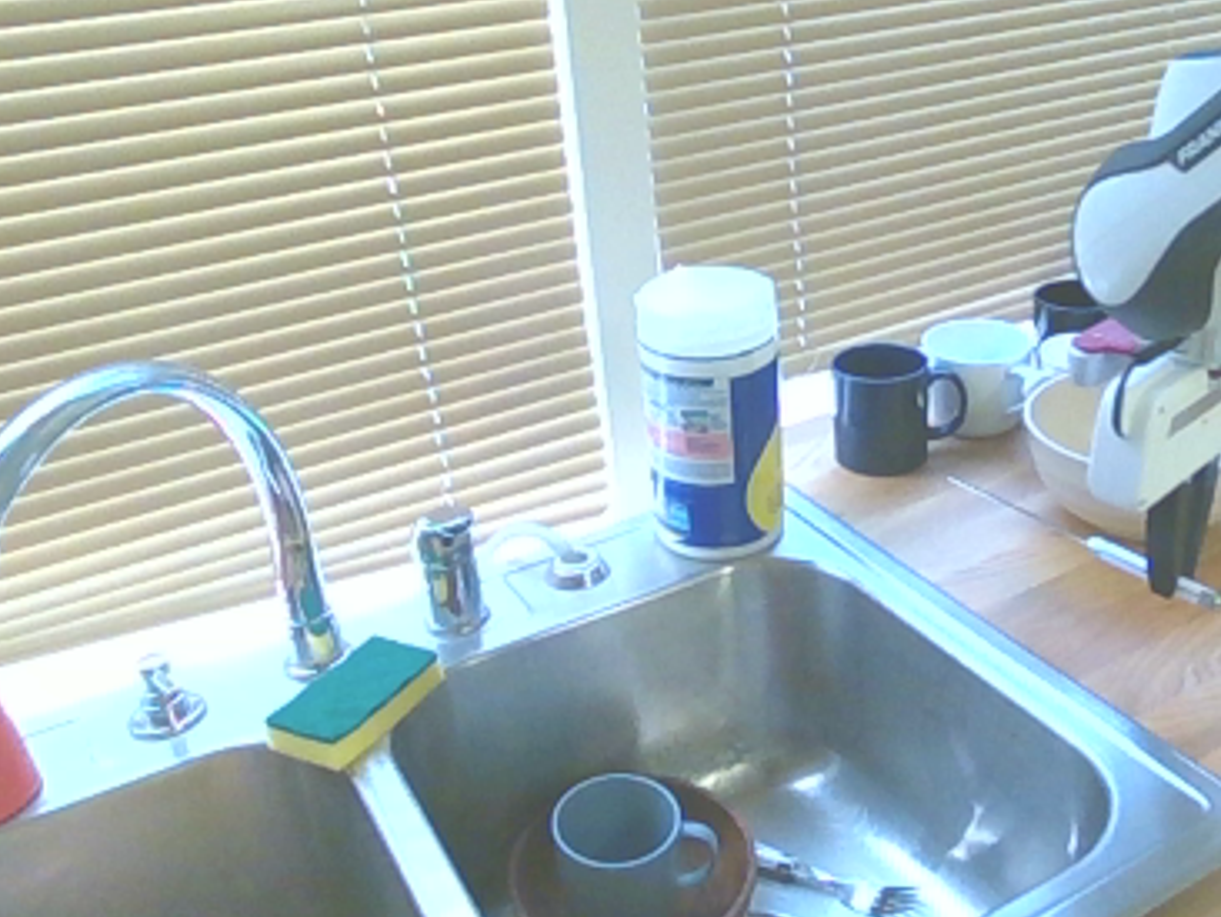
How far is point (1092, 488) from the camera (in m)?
0.769
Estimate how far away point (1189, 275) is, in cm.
61.4
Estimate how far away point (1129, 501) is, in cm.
75.7
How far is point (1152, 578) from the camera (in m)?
0.866
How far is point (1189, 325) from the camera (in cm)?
64.3
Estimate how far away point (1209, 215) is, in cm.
58.9
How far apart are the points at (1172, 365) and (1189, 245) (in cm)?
18.6
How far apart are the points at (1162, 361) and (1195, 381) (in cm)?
2.5
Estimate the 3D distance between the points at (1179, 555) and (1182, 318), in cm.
25.7
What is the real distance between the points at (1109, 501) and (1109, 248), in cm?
18.4
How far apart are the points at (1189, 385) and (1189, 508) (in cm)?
10.3
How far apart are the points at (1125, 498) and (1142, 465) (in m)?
0.021
